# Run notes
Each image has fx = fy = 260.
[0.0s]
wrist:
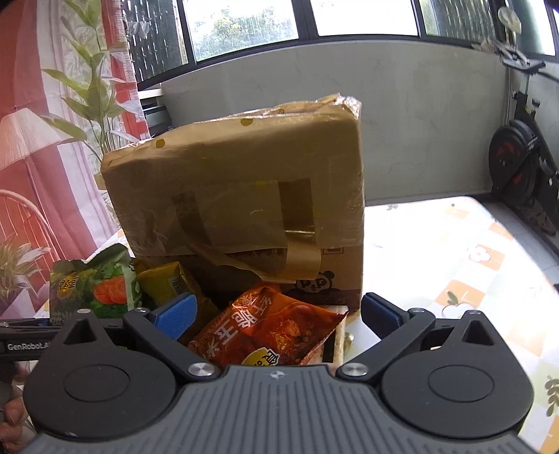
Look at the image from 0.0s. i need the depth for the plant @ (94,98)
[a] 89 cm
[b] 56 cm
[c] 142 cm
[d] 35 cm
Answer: b
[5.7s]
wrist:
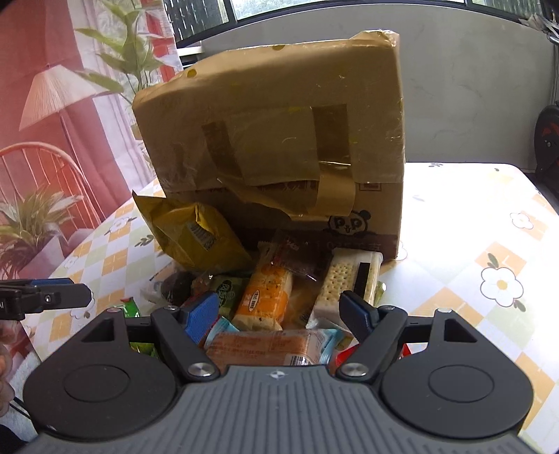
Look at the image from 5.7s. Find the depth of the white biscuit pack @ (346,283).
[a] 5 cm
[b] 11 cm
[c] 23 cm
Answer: c
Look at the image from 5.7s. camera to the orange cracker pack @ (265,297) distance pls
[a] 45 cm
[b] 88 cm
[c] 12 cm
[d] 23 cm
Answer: d
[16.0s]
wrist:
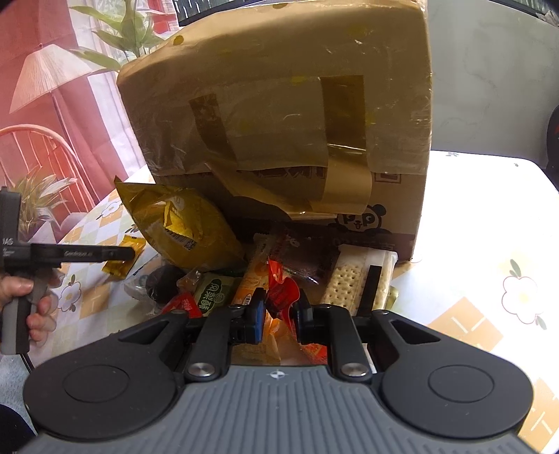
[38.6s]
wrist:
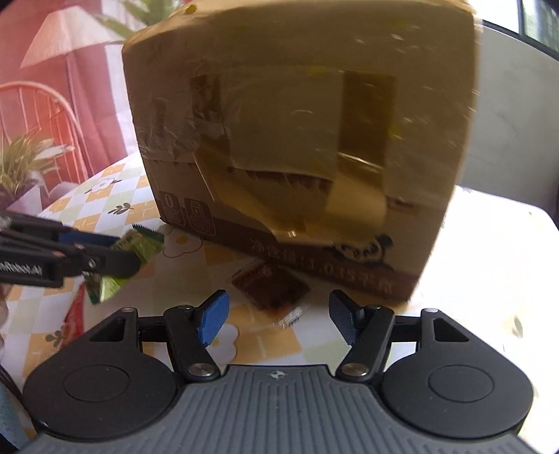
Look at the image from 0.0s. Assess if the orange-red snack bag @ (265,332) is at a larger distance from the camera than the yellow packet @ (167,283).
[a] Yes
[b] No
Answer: b
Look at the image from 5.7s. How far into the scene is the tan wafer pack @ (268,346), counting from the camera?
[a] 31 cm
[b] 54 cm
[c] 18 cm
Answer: c
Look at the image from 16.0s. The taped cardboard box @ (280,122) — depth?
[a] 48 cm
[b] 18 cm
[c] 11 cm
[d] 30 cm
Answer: b
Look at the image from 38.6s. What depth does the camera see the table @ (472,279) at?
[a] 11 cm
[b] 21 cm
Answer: b
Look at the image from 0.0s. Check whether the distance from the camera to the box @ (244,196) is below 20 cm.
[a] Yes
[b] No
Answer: b
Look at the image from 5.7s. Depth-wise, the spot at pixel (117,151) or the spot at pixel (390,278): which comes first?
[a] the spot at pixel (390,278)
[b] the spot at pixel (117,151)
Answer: a
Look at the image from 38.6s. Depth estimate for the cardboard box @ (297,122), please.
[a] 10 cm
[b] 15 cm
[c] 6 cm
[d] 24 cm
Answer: b
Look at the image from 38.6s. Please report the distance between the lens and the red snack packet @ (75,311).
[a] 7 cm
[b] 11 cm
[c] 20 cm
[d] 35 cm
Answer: c
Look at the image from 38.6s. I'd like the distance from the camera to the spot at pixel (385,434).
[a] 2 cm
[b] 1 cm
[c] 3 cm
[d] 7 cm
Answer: c
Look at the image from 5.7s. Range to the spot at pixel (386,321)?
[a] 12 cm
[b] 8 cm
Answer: b
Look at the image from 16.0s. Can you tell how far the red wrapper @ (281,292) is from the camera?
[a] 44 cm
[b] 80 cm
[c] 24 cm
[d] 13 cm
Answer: d
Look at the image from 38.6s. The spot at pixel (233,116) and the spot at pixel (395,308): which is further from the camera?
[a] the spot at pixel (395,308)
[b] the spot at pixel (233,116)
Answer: a
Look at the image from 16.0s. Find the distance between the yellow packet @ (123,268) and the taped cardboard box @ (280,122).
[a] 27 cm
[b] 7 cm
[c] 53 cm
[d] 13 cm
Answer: a
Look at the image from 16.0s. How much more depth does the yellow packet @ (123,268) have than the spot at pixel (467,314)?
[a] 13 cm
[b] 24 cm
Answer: a
